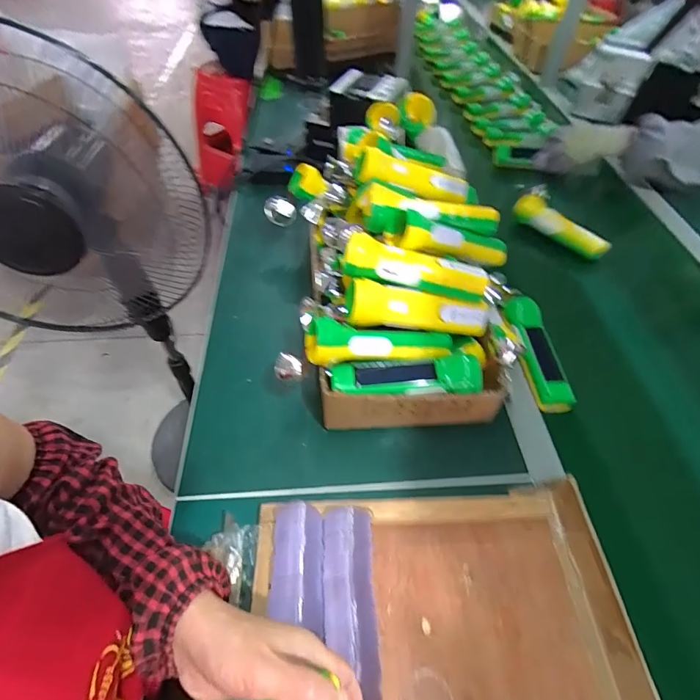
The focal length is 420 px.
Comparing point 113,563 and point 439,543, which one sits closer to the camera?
point 113,563

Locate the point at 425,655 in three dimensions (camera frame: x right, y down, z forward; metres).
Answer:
(0.067, 0.270, 0.370)

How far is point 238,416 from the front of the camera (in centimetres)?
53.1

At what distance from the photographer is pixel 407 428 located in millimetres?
513

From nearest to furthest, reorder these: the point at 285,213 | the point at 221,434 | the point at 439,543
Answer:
the point at 439,543, the point at 221,434, the point at 285,213

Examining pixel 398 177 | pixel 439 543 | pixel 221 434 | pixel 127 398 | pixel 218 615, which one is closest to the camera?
pixel 218 615

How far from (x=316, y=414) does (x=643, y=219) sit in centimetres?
90.8

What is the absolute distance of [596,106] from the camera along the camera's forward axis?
3.695 feet

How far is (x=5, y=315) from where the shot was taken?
661 mm

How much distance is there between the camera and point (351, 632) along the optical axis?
0.336 meters

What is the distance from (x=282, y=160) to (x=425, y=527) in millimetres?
762

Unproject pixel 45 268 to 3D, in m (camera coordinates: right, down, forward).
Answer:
(-0.400, -0.106, 0.549)

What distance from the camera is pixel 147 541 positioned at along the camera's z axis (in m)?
0.321

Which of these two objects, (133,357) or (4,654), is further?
(133,357)

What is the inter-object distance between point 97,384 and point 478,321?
4.743 ft

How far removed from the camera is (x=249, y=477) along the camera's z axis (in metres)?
0.474

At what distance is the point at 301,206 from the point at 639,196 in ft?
2.416

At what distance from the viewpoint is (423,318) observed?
1.568 feet

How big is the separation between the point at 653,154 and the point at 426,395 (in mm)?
791

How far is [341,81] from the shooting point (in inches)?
33.80

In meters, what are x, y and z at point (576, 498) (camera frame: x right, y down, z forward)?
(0.228, 0.149, 0.422)

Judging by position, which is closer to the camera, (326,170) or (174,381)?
(326,170)

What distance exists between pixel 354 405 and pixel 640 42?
144.9cm
